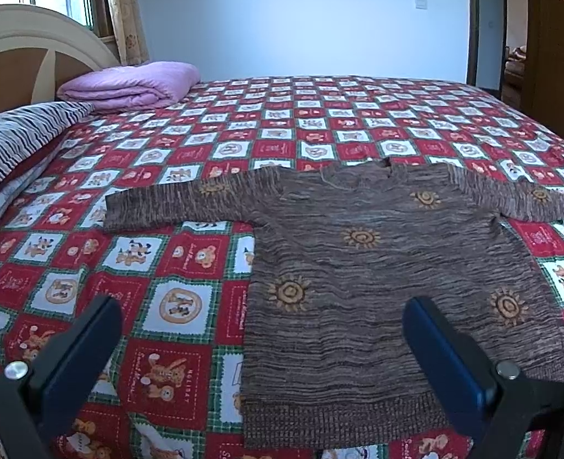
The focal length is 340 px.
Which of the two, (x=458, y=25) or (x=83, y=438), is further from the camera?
(x=458, y=25)

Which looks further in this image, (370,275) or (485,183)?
(485,183)

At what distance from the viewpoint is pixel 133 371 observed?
0.301 meters

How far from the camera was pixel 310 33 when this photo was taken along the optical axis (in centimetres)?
206.5

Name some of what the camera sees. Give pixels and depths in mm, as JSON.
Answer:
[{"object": "brown streaked sweater", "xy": [385, 268], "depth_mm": 411}, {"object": "bedspread", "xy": [171, 306], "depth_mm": 368}, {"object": "plain lilac blanket", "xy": [132, 86], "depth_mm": 1075}]

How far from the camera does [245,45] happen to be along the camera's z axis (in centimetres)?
210.3

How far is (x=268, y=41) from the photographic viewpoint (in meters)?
2.087

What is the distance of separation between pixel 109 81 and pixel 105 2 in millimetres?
854

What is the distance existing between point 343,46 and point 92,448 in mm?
2496

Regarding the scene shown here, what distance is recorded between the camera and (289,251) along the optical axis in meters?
0.438

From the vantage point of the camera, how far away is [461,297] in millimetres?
358

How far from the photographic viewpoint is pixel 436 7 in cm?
192.2

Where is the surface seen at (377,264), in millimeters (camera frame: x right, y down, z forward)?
(123, 46, 420)

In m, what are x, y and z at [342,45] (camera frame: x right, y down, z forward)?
(0.454, -1.296, 2.115)

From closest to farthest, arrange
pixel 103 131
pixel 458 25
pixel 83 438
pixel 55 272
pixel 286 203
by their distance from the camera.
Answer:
pixel 83 438 < pixel 55 272 < pixel 286 203 < pixel 103 131 < pixel 458 25

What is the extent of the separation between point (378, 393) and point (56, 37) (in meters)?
1.597

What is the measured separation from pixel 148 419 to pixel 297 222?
33.3 centimetres

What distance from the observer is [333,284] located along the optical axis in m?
0.391
